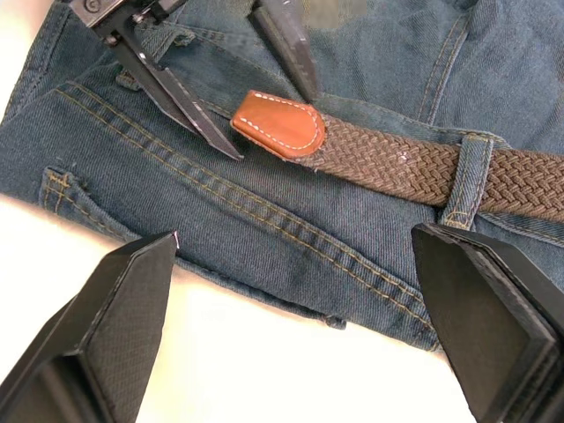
Q1. camera to the point at [233, 181] distance pls
Report lengths in cm. Number only.
A1. 17.1

Q2. I want to know how far the point at [345, 22] is from the camera. Report lengths in cm. Number only.
A2. 22.0

Q3. Is the point at [59, 19] out past 8 cm from the camera? (yes/no)
A3. yes

Q4. Which of the point at [110, 380] and the point at [386, 46] is the camera farther from?
A4. point at [386, 46]

Q5. which is deeper the point at [49, 102] or the point at [368, 20]
A5. point at [368, 20]

Q6. How far apart, point to point, are the point at [59, 19] and the point at [386, 46]? Report lengths in cm. Number only.
A6. 19.3

Q7. Judging from the image, how far is the point at [110, 380] from the point at [49, 102]? Report lengths in cm. Number only.
A7. 15.8

